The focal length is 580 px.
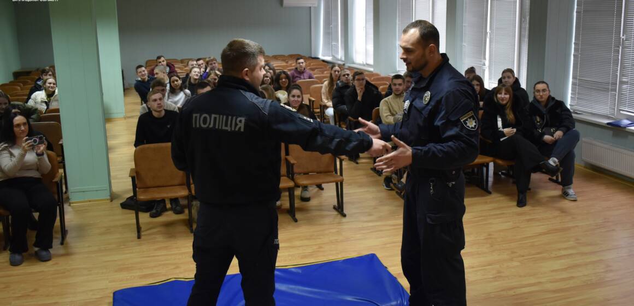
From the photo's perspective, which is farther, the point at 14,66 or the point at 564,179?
the point at 14,66

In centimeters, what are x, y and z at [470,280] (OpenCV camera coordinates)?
(109, 90, 411)

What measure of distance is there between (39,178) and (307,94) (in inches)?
244

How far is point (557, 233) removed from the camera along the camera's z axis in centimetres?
497

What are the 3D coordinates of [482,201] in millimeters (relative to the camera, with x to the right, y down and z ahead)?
(1679, 495, 5848)

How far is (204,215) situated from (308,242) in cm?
237

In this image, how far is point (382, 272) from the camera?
407 centimetres

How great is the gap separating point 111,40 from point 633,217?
375 inches

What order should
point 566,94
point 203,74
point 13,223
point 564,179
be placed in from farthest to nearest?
point 203,74
point 566,94
point 564,179
point 13,223

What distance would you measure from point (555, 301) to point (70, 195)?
15.5 feet

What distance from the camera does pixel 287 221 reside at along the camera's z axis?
5.45m

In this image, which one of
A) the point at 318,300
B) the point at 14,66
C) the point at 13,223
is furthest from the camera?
the point at 14,66

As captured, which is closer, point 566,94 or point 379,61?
point 566,94

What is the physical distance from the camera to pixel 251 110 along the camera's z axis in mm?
2477

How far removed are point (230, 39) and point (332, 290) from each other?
670 inches

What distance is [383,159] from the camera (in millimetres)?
2660

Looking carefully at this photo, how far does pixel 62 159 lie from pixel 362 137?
4.72 metres

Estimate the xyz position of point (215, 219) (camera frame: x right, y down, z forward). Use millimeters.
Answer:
(-452, 294, 2561)

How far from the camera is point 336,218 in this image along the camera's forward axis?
5.47 meters

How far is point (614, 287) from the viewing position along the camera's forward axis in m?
3.96

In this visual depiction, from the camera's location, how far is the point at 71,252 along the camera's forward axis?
4.80 metres

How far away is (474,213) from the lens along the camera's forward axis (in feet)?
18.1

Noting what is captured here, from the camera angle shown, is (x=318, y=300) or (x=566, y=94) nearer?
(x=318, y=300)
